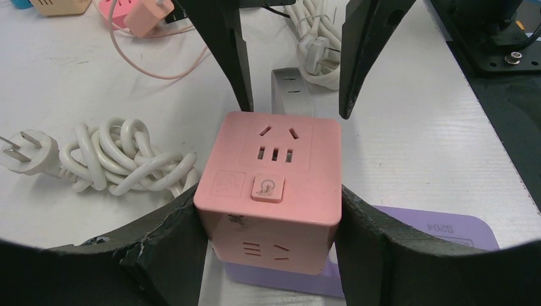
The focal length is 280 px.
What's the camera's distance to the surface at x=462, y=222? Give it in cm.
17.7 cm.
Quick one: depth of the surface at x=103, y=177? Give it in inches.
8.1 in.
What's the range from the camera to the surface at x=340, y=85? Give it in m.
0.192 m.
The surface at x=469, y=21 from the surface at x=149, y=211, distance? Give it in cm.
40.0 cm.
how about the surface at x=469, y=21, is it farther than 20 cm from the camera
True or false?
True.
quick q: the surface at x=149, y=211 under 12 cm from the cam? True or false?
False.
